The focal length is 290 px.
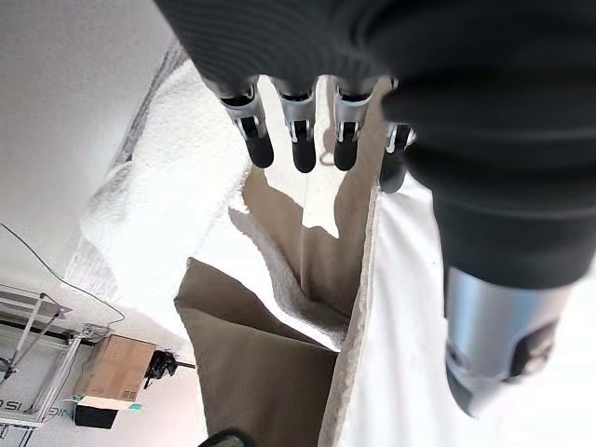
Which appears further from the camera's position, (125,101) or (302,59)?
(125,101)

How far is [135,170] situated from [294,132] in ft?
1.517

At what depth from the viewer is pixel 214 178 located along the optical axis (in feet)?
1.467

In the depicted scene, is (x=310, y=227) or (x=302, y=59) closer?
(x=302, y=59)

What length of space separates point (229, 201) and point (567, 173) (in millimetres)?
407

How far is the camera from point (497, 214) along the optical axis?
5.8 centimetres

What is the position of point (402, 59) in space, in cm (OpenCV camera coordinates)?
(1.9, -3.5, 5.6)

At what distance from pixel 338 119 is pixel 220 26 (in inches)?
3.88

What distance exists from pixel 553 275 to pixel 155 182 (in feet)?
1.798

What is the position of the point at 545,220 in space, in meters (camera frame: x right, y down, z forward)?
(0.045, -0.004, 0.055)

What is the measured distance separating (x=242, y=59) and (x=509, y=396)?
0.117 m

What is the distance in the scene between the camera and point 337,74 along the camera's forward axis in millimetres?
77

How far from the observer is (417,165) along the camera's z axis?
0.067 metres

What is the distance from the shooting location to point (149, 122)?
1.605ft

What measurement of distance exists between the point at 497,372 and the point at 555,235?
0.143ft

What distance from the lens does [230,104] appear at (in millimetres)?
122

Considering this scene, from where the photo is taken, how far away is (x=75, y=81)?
26.64 inches

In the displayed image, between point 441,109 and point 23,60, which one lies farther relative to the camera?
point 23,60

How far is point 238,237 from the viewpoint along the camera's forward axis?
1.414 feet

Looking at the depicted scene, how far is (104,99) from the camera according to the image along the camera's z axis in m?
0.717

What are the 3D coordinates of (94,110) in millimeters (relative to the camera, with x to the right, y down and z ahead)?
(-532, -330, 742)

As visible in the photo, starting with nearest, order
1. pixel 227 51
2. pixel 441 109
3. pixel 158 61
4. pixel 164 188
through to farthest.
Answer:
pixel 441 109
pixel 227 51
pixel 164 188
pixel 158 61

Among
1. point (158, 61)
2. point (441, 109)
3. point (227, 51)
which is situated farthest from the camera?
point (158, 61)
